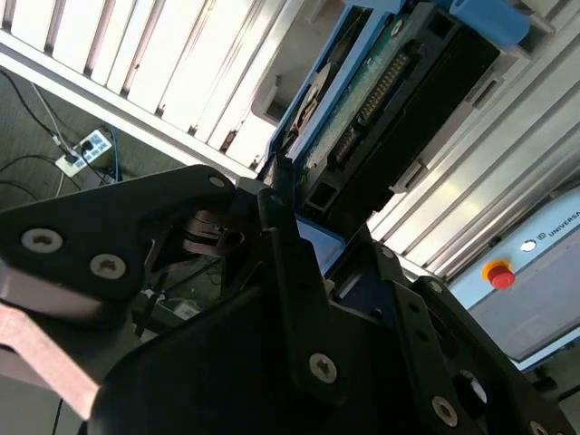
What's the distance from my viewpoint to the spot at x=338, y=374? Roughly is fine.
7 cm
Does the spot at x=72, y=18 fall at a range of less than 20 cm from the camera? (Y/N)
N
Going by depth from the camera, is the spot at x=510, y=320 the nearer one relative to the spot at x=235, y=233? (Y/N)
N
Order the spot at x=489, y=322 and the spot at x=401, y=286 by distance to the camera: which is closest?
the spot at x=401, y=286
So how far is the spot at x=401, y=286 from the spot at x=481, y=15? Roughly is fine.
8 cm
